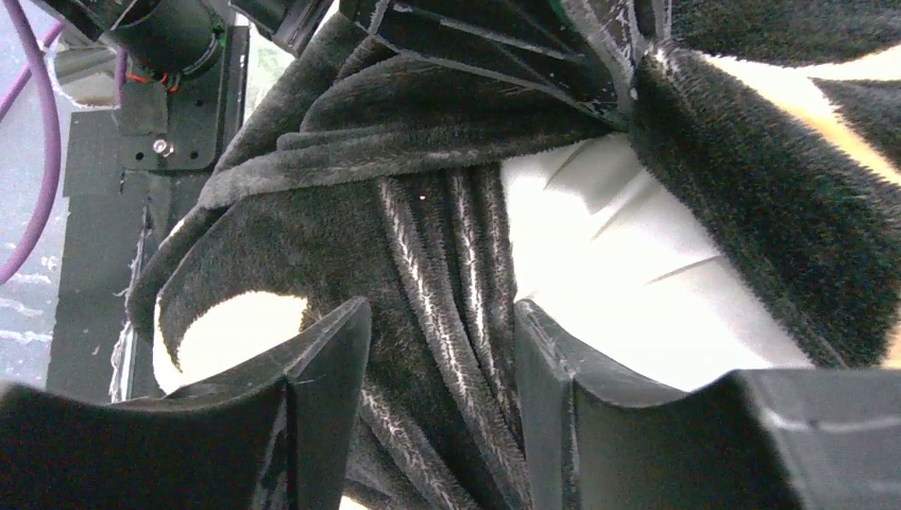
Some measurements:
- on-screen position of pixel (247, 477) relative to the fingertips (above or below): below
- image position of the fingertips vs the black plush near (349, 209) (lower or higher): lower
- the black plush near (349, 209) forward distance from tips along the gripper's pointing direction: 3.1 cm
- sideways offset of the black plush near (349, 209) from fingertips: 3.2 cm to the left
